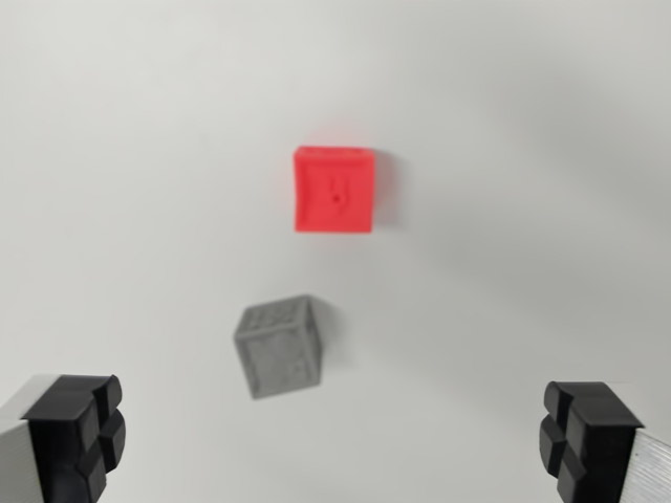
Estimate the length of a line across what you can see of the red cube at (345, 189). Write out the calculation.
Actual size ≈ 5.2 cm
Edges: (296, 189), (373, 189)
Size in pixels = 373 − 296 = 77 px
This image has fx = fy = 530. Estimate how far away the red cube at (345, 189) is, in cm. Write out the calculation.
Distance from the camera = focal length × actual size ÷ size in pixels = 530 × 5.2 ÷ 77 = 35.8 cm
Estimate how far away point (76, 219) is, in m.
0.415
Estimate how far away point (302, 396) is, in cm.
45.8
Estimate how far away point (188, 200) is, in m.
0.411
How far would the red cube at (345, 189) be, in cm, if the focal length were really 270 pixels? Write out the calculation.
Distance from the camera = focal length × actual size ÷ size in pixels = 270 × 5.2 ÷ 77 = 18.2 cm
